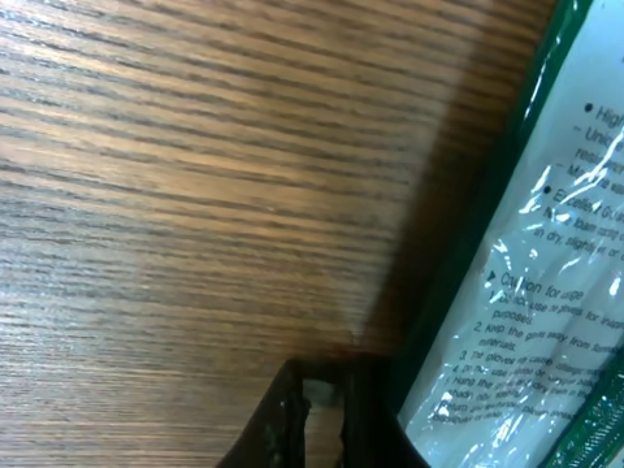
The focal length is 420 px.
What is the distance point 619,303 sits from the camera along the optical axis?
0.285 feet

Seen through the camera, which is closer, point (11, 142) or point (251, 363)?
point (11, 142)

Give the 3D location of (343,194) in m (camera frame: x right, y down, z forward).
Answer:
(0.006, -0.008, 0.082)

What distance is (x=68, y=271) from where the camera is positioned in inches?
3.16

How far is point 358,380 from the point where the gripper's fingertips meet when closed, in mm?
17

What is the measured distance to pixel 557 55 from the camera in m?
0.068

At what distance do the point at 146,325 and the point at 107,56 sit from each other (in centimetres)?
5.1

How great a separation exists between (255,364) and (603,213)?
77 mm

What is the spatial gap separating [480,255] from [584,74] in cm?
3.5

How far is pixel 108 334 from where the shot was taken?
8.7 cm

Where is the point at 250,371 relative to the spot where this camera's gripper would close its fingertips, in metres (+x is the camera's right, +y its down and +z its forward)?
(-0.016, -0.003, 0.000)

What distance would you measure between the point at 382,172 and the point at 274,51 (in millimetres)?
29

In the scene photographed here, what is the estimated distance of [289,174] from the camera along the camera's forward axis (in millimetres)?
79

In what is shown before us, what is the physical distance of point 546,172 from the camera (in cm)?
7.4

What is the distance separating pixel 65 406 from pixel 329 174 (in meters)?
0.075

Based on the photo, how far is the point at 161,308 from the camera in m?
0.086

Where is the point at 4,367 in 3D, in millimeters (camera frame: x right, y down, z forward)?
(-62, 27, 86)

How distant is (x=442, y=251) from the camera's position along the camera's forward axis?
9.1 cm

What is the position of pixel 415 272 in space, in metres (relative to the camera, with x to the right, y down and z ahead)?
(0.023, 0.008, 0.092)

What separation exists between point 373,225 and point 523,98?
3.6cm

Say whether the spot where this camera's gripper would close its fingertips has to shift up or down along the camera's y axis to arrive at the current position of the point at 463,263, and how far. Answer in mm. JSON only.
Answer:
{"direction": "up", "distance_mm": 28}

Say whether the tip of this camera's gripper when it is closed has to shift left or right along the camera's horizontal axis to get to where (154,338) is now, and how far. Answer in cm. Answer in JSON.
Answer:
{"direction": "left", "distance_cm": 3.5}

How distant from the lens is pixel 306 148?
0.078m
